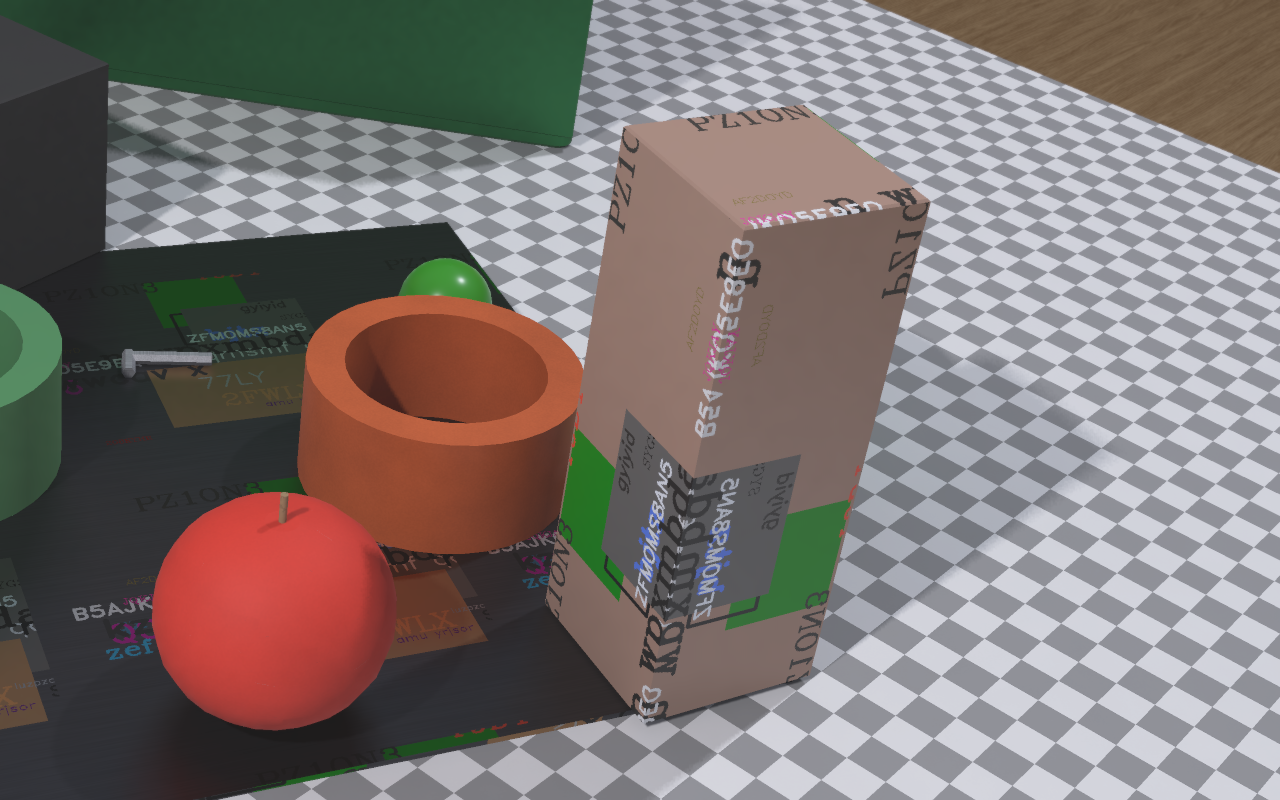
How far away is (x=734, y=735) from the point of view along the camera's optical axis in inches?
27.60

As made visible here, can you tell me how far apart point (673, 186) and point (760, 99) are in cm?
54.3

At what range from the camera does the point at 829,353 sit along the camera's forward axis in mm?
643

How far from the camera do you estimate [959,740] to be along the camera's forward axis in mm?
717

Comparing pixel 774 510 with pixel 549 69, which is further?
pixel 549 69

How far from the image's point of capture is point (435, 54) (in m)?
1.026

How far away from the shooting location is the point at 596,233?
0.990 m

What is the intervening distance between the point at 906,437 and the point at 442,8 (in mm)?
321

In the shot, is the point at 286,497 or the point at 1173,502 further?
the point at 1173,502

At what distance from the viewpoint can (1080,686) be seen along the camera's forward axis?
753 millimetres

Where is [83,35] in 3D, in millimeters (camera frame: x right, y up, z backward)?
(-276, 181, -1029)

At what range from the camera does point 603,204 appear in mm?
1016

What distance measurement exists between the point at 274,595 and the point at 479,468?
0.430 ft

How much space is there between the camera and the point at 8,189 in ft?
2.737

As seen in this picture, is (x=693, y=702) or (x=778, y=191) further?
(x=693, y=702)

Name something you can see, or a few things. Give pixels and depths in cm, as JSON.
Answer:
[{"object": "hex key", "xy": [161, 359], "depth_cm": 83.1}, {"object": "box", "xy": [727, 400], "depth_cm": 63.0}]

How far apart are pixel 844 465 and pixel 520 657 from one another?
0.133 metres

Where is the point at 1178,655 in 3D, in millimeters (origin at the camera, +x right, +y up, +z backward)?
(202, -96, -778)
